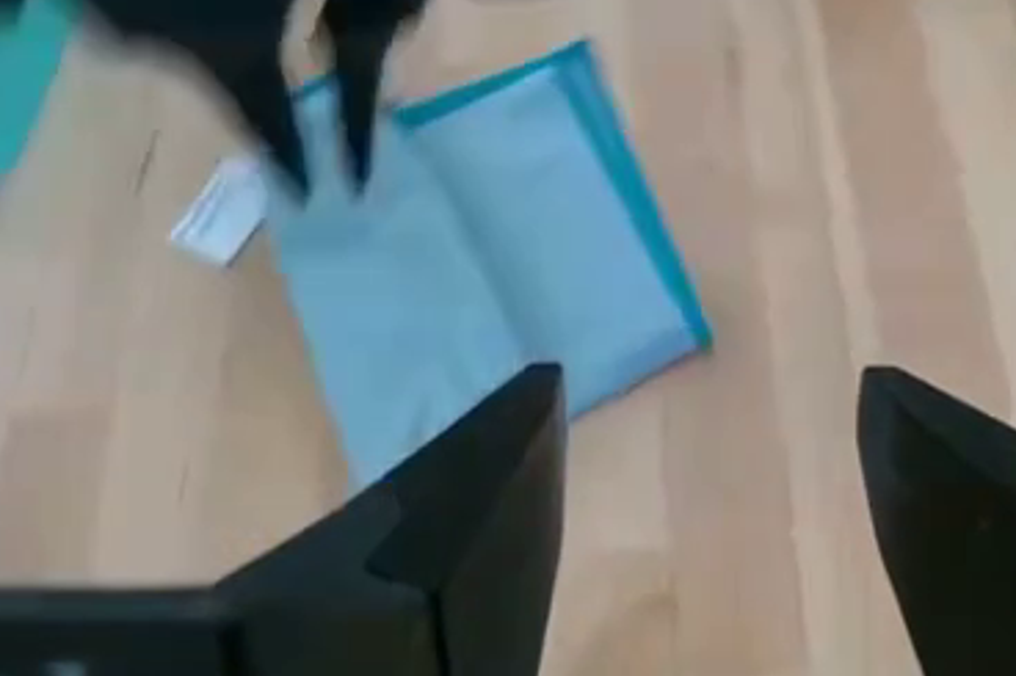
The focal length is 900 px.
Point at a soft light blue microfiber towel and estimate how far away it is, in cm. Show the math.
Location: (492, 269)
Opposite edges: (294, 300), (645, 183)
Size in the image = √((645 - 294)² + (300 - 183)²) = 370 px
Actual size ≈ 16.6 cm
Depth = focal length × actual size / size in the image = 900 × 16.6 / 370 = 40.4 cm
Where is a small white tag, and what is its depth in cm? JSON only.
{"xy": [216, 227], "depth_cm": 41.9}
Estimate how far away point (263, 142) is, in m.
0.298
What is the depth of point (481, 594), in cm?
7.5
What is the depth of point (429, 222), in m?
0.412
